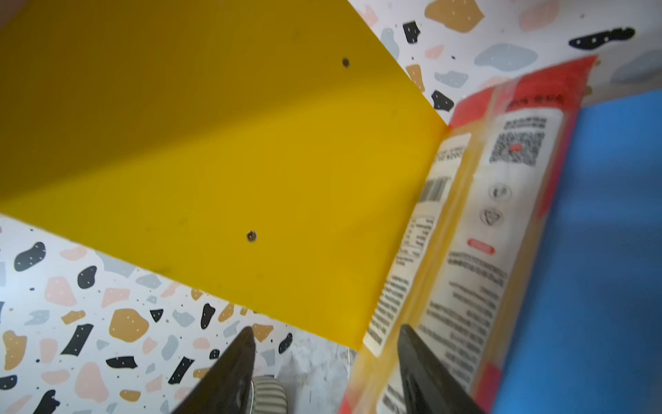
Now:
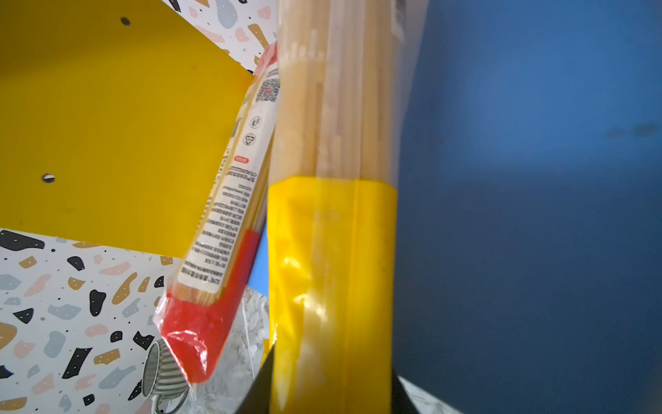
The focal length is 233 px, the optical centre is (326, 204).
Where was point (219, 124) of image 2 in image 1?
[406, 179]
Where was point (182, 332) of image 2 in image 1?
out of view
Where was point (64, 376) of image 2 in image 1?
[170, 381]
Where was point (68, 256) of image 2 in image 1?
hidden
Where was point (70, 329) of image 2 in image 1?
[183, 337]
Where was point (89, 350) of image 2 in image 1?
[192, 361]
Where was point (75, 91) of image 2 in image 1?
[292, 139]
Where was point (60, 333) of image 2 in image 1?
[175, 338]
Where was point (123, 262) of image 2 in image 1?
hidden
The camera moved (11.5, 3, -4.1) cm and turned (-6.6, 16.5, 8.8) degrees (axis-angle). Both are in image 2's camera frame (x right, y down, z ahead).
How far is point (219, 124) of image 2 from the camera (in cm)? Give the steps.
In image 1: (406, 179)
Lens distortion: small
With the camera's turn undone = (406, 179) rotated by (6.6, -16.5, -8.8) degrees = (330, 147)
Disparity in x = 330 - 219 = 111 px
Pixels from centre = 330 - 326 = 4 px
Depth = (focal length · move right - pixels from centre · move ahead) / disparity = (233 · 11.5 - 4 · (-4.1)) / 111 = (2679.5 - (-16.4)) / 111 = 2695.9 / 111 = 24.3 cm
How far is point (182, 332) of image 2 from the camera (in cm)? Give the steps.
In image 1: out of view, so can't triangulate
Depth by eye ≈ 16.4 cm
